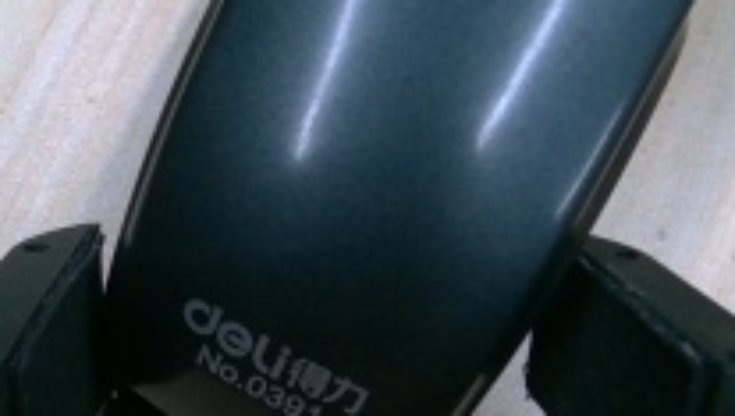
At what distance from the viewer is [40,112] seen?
0.133m

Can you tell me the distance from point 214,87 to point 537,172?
0.033 meters

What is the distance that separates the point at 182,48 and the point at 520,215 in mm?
85

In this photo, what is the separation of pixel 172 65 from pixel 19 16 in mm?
30

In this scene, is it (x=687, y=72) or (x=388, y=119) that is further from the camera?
(x=687, y=72)

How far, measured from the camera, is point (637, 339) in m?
0.080

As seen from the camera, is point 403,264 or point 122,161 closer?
point 403,264

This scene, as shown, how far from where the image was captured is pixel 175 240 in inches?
3.02

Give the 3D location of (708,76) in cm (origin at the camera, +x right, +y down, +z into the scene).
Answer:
(6.1, -2.3, 15.2)

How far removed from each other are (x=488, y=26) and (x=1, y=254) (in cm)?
9.0

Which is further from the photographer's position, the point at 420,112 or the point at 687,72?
the point at 687,72

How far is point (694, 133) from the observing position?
0.148 meters

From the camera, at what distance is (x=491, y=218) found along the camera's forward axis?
0.251 ft

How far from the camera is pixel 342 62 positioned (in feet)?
0.250

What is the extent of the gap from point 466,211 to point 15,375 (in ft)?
0.146

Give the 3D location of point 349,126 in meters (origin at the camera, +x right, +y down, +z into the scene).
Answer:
(-0.002, -0.008, 0.076)

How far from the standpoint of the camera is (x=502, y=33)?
7.8cm

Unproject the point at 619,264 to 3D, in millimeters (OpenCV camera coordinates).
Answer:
(28, 7, 90)

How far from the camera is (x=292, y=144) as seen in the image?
75mm

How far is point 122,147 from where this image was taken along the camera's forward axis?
133 millimetres
